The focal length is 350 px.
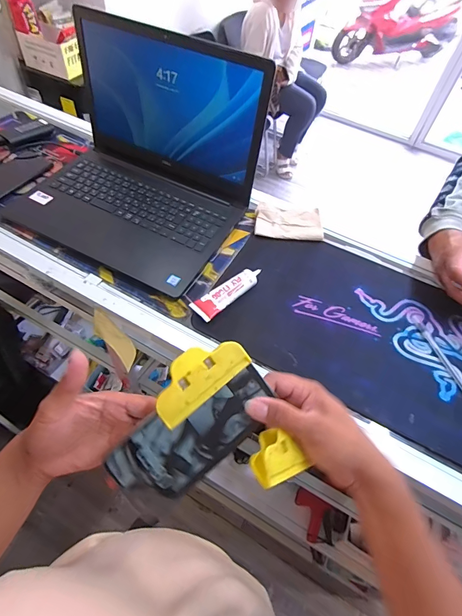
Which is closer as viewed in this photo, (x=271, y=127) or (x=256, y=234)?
(x=256, y=234)

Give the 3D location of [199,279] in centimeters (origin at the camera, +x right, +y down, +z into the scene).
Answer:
(-5.4, -4.8, 58.6)

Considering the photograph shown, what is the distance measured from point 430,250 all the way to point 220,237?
1.257 ft

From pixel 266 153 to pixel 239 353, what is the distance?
89.06 inches

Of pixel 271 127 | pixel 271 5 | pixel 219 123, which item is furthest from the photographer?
pixel 271 127

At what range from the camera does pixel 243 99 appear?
553 mm

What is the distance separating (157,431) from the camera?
324 mm

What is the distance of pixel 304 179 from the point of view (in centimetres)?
244.4

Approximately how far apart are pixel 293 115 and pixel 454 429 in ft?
7.094

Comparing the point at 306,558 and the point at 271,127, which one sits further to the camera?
the point at 271,127

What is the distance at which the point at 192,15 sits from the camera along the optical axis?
1.792 meters

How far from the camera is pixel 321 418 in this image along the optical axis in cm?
33.5

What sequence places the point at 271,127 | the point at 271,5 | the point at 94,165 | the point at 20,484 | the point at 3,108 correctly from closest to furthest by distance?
the point at 20,484 < the point at 94,165 < the point at 3,108 < the point at 271,5 < the point at 271,127

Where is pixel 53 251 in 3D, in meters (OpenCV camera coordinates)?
(-0.304, -0.098, 0.595)

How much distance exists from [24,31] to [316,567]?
73.80 inches

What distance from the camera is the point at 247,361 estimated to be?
34.7 centimetres

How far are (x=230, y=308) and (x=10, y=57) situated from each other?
1.042 metres

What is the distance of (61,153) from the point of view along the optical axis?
0.741 metres

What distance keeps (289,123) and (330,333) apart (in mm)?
2079

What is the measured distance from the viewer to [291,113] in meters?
2.140

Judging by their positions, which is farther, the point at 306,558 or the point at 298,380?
the point at 306,558

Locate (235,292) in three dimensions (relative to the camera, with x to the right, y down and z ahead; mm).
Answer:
(7, -25, 558)

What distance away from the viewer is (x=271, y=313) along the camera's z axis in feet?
1.844
